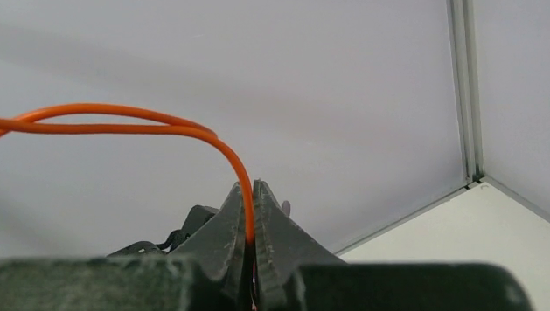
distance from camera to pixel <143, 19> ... 0.533 metres
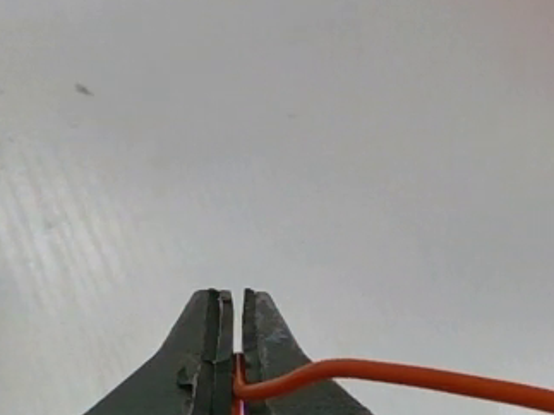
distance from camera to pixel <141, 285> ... 0.272 metres
